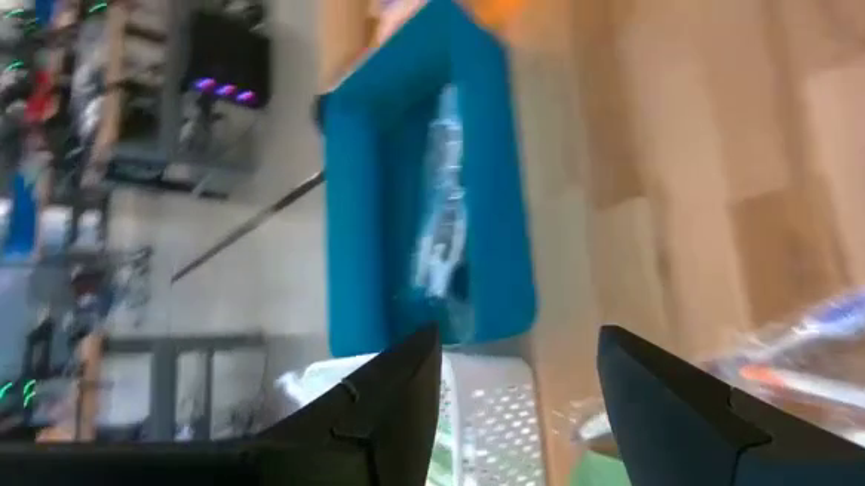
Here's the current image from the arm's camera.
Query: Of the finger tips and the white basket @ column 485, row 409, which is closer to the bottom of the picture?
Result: the white basket @ column 485, row 409
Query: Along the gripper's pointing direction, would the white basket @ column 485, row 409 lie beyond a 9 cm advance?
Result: yes
